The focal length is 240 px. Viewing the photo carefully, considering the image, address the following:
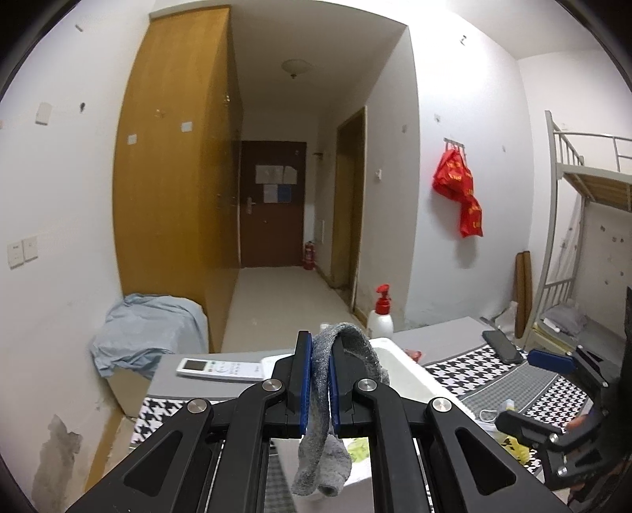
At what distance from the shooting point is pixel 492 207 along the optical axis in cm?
152.0

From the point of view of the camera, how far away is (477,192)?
1444 mm

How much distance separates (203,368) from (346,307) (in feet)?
7.279

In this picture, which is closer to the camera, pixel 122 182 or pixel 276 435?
pixel 276 435

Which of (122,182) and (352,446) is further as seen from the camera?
(122,182)

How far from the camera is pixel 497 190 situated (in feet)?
4.894

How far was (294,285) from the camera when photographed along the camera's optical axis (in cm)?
318.6

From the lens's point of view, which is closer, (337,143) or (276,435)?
(276,435)

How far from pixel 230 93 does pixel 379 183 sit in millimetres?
1610

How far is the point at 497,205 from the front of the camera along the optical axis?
1532mm

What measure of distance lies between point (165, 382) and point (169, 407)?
7.6 cm

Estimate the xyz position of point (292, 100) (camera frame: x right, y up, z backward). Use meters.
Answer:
(-0.363, 2.492, -2.828)

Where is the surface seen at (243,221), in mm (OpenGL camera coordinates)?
(-1170, 842, -3652)

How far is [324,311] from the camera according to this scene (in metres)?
2.472

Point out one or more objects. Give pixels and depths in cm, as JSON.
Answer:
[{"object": "grey sock", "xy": [322, 394], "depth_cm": 8.9}]

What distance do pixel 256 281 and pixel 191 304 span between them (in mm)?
1995

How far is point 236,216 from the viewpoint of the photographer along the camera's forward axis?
3345 mm

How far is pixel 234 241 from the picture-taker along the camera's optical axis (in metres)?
3.165
